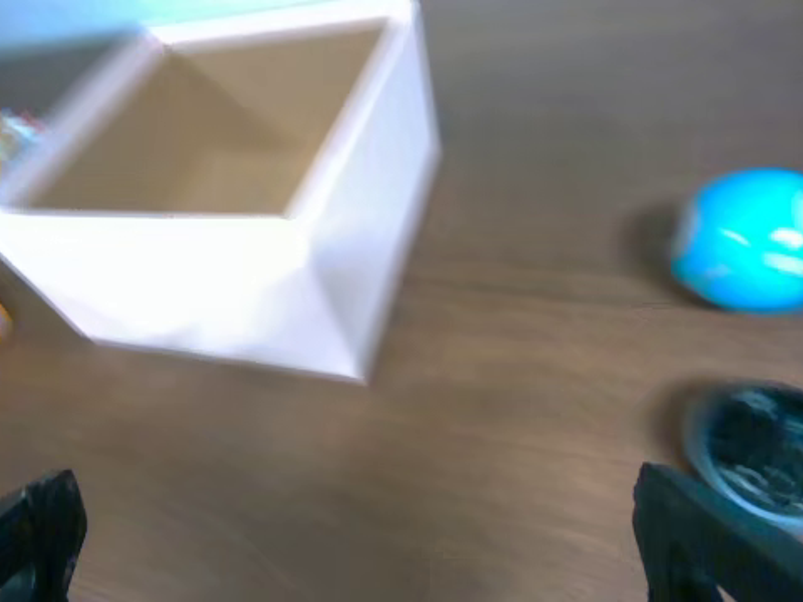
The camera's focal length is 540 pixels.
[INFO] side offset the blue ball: right: 16.3 cm
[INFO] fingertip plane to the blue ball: 12.7 cm
